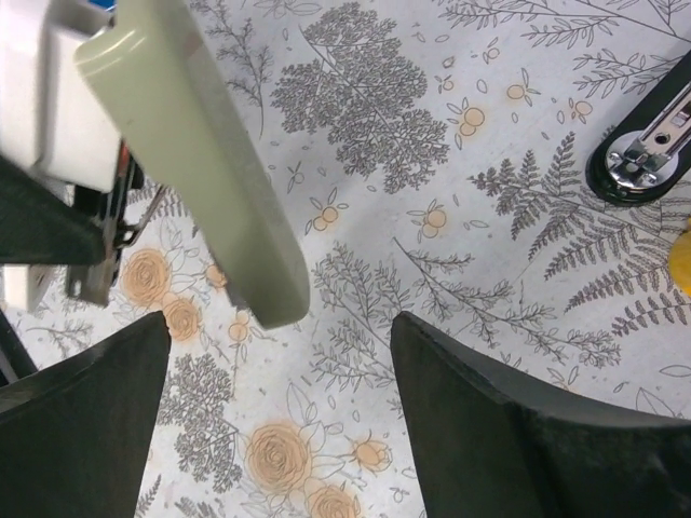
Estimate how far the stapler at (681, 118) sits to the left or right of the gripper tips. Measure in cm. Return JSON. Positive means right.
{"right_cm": 17.3}

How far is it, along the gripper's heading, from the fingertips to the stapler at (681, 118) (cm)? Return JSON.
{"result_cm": 9.4}

